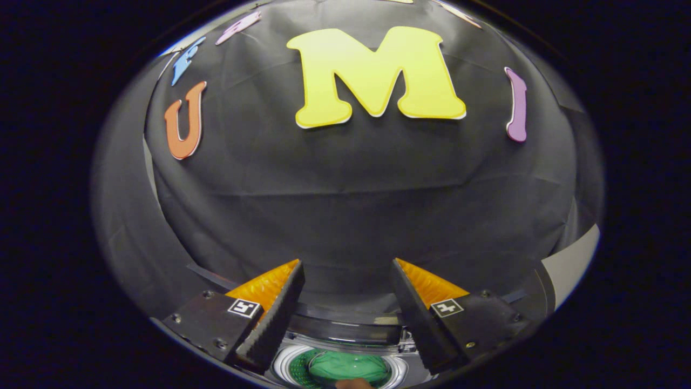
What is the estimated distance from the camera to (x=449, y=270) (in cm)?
43.1

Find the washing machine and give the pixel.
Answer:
(346, 329)

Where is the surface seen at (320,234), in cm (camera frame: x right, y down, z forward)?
(-7.6, 9.7, 44.6)

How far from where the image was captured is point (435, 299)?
81mm

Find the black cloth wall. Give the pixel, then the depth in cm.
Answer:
(356, 205), 40.1 cm

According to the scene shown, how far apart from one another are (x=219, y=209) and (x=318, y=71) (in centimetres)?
52.5

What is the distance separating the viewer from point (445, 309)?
0.212 feet

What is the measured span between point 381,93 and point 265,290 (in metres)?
0.372

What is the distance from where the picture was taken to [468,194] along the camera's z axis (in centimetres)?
36.0

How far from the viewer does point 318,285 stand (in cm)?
48.9

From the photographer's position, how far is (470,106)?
0.263 metres

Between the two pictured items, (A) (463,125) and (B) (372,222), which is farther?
(B) (372,222)

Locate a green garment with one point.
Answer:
[349, 367]

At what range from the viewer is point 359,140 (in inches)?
13.12

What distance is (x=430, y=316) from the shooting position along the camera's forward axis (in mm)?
64

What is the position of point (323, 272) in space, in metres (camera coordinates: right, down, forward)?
(-0.080, 0.240, 0.484)

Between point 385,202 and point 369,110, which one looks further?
point 385,202

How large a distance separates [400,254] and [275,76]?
0.593 meters

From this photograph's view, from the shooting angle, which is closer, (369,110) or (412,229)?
(369,110)

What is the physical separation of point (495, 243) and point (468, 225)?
0.157m

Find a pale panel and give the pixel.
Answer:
(574,262)
